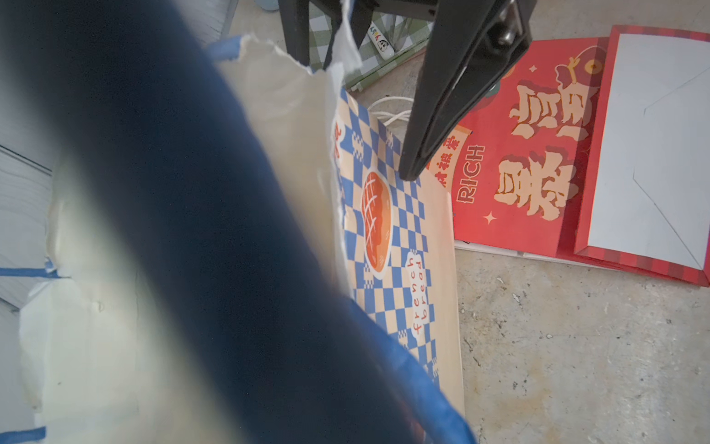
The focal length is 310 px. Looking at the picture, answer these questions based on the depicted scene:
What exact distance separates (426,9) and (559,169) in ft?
0.807

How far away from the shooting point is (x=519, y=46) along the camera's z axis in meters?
0.132

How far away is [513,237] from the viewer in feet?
0.973

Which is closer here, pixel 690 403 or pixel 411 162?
pixel 411 162

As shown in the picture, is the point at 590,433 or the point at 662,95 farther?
the point at 662,95

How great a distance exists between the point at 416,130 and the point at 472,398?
271 millimetres

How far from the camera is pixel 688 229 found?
27.0cm

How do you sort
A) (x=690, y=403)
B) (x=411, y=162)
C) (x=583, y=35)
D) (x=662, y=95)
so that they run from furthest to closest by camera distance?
(x=583, y=35)
(x=662, y=95)
(x=690, y=403)
(x=411, y=162)

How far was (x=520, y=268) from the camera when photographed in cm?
31.1

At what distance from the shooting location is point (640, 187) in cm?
28.3

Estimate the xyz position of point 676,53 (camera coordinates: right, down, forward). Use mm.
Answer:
(286, -140, 302)

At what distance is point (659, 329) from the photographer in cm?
26.8

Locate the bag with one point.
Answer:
(386, 227)

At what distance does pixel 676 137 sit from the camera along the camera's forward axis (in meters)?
0.288

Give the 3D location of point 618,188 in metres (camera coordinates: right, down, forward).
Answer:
(0.231, -0.027, 0.284)

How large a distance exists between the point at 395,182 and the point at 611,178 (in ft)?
0.787

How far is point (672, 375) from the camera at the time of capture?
25.7cm

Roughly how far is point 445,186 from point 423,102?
8.33 inches
